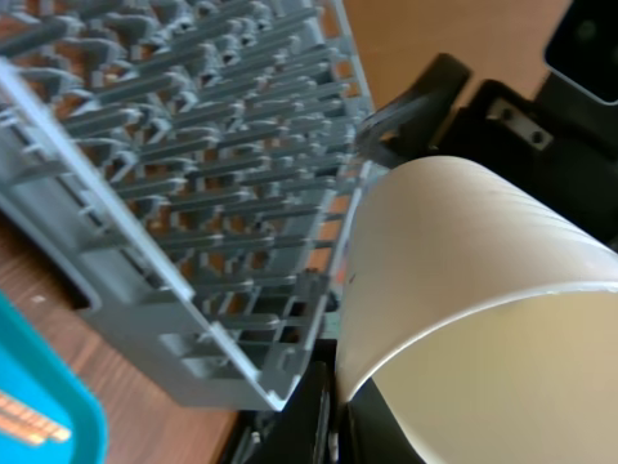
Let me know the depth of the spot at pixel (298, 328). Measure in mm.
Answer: 426 millimetres
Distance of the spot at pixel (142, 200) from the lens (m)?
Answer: 0.351 metres
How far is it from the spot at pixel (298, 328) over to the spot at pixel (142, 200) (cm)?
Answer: 19.1 centimetres
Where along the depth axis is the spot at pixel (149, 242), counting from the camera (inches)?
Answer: 9.8 inches
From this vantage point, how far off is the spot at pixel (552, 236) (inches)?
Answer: 3.3 inches
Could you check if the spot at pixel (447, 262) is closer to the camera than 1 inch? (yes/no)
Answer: no
